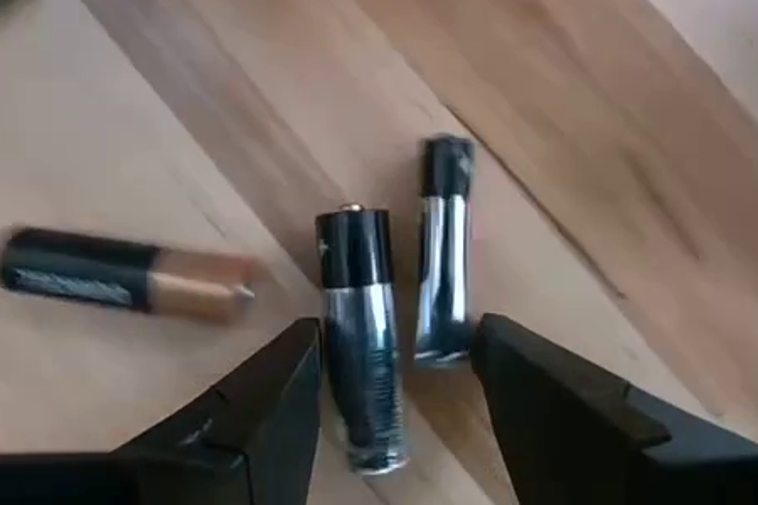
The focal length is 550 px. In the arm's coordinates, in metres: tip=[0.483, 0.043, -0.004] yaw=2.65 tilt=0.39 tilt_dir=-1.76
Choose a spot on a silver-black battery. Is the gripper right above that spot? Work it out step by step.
Silver-black battery: pixel (362, 339)
Where the gripper would land: (410, 340)
Error right in the image ≈ -0.008 m
Error up in the image ≈ 0.002 m
Image right, in the arm's axes = (cos(yaw), sin(yaw)) = (cos(2.65), sin(2.65)) = (-0.882, 0.472)
Image up, in the arm's axes = (-sin(yaw), cos(yaw)) = (-0.472, -0.882)
Move = error right × image right + error up × image up = -0.008 × (-0.882, 0.472) + 0.002 × (-0.472, -0.882) = (0.006, -0.006) m
Target = tip + move = (0.483, 0.043) + (0.006, -0.006) = (0.489, 0.037) m
Distance to move = √(0.006² + (-0.006)²) = 0.008 m
Lined up (within 0.02 m)? 0.008 < 0.02, so yes
